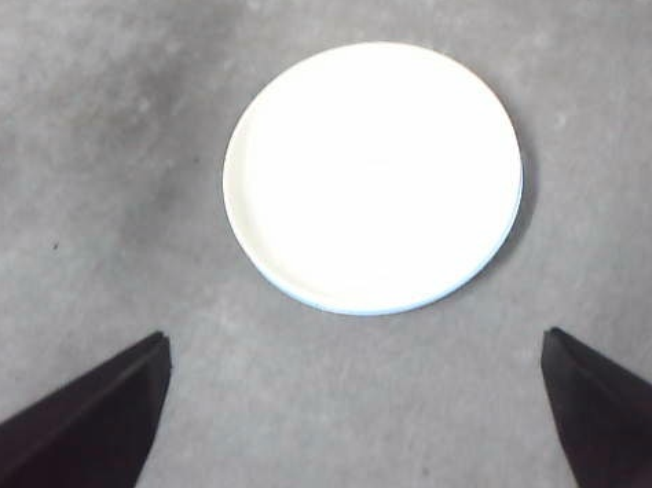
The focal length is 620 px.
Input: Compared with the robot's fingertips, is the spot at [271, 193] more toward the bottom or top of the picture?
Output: top
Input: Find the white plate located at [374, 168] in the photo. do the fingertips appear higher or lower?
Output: lower
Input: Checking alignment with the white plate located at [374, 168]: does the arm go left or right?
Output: right
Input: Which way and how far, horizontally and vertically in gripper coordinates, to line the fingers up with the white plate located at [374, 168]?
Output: 1.3 cm right and 6.9 cm down
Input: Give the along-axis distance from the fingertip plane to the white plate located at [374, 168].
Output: about 32.6 cm
